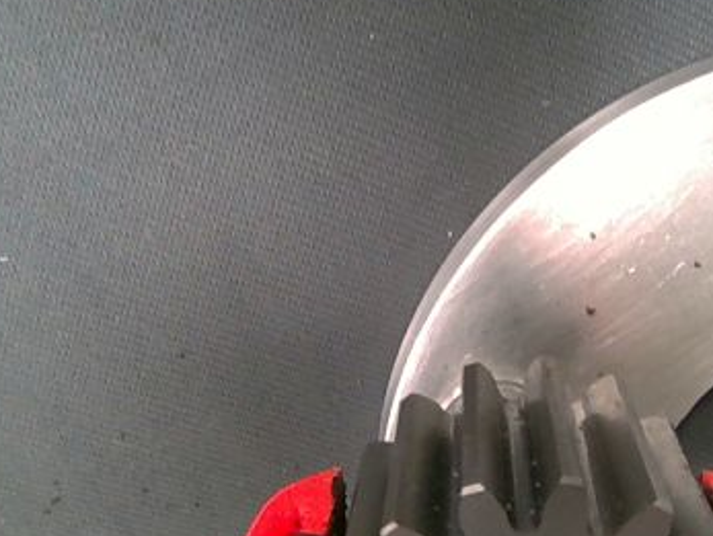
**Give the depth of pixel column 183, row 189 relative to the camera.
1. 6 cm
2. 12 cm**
2

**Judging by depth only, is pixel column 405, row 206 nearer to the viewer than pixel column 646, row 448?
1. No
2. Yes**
1

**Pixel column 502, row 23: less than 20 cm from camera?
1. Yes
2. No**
1

